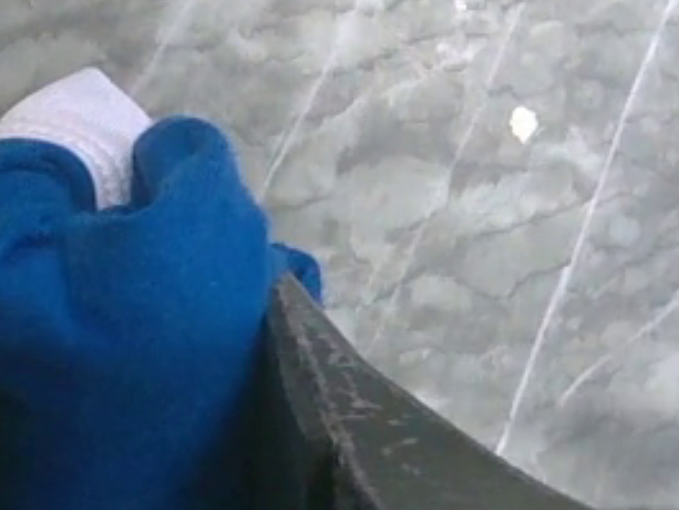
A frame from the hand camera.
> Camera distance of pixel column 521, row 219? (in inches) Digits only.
8.7
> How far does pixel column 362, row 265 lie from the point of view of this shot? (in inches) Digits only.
7.7
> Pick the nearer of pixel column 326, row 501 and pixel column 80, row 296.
pixel column 326, row 501
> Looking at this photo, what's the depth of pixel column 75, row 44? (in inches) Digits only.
6.0
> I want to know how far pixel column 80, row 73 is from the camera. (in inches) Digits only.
6.1
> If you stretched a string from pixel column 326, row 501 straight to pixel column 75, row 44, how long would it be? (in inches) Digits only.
3.7
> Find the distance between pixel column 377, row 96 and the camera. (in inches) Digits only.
7.6
